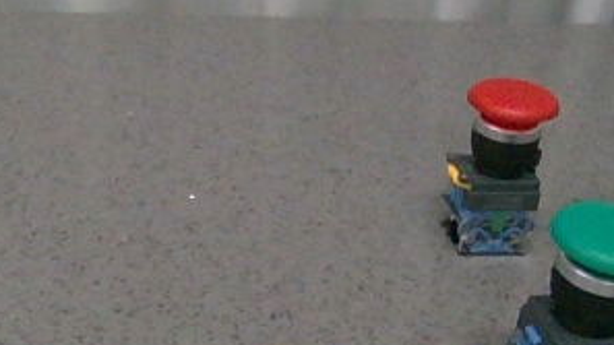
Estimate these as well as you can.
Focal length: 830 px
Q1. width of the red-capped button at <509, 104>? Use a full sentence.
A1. Edge to edge, the red-capped button at <509, 104> spans 1.5 in.

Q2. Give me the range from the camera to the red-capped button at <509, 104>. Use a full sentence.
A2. From the viewpoint of this photo, the red-capped button at <509, 104> is 14.0 in away.

